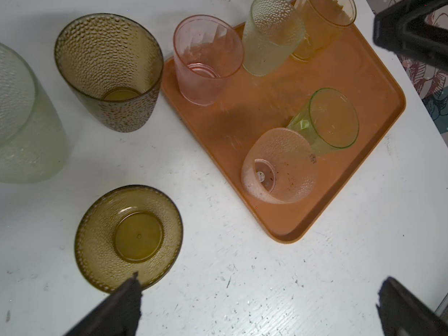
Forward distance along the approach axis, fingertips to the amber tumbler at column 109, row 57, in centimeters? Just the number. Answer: 19.7
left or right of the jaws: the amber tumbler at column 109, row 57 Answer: left
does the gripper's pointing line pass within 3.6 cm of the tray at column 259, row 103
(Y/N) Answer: Y
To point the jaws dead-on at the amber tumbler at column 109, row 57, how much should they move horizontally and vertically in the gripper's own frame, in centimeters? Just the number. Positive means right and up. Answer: [-14.7, 5.5]
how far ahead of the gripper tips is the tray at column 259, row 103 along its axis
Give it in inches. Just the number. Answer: 11.1
